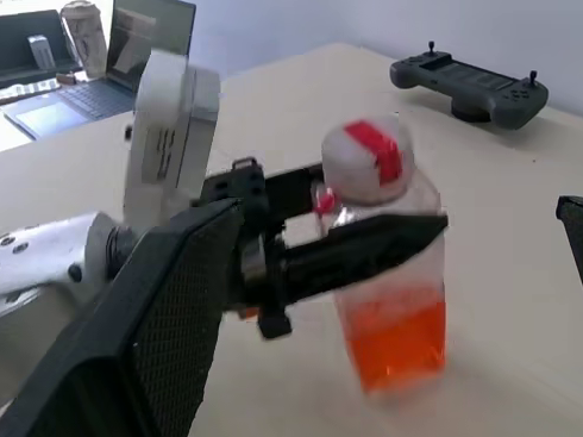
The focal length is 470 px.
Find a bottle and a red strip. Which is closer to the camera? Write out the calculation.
Bottle: at (393, 312), depth: about 22.9 cm
Red strip: at (373, 139), depth: about 18.7 cm
Depths: 18.7 < 22.9
Closer to the camera: red strip
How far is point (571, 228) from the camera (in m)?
0.099
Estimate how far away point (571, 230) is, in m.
0.100
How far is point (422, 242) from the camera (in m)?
0.180
